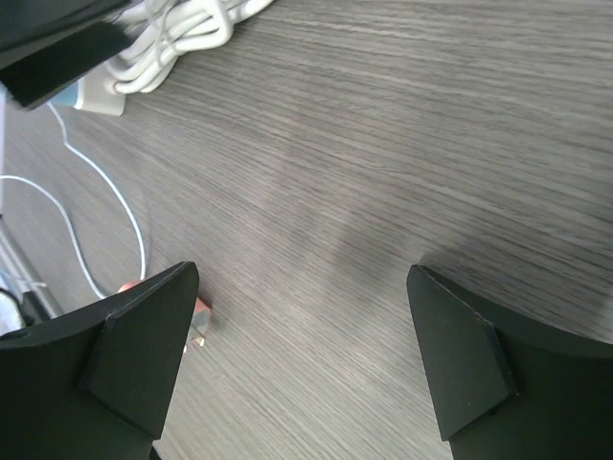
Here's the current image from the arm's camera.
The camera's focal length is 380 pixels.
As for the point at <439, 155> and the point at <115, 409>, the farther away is the point at <439, 155>.
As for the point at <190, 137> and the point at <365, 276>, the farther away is the point at <190, 137>.
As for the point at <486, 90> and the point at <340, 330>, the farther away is the point at <340, 330>.
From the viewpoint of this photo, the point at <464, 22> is 0.133 m away.
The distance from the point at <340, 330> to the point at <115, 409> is 0.108 m.
